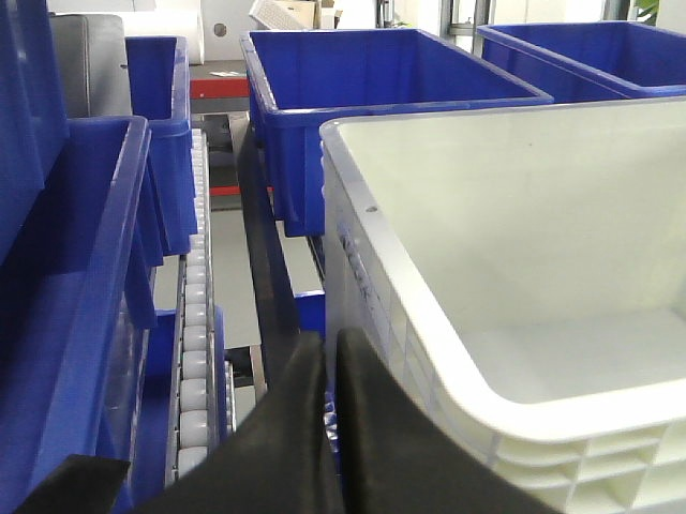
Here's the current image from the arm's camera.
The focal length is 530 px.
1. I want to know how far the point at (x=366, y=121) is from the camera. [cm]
40.0
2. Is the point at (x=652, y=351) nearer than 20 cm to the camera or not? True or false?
false
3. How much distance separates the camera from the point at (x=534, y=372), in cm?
46.8
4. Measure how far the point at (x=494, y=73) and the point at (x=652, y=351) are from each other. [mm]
403
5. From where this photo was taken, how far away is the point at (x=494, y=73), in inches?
28.3
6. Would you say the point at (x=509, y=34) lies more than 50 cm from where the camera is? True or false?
true
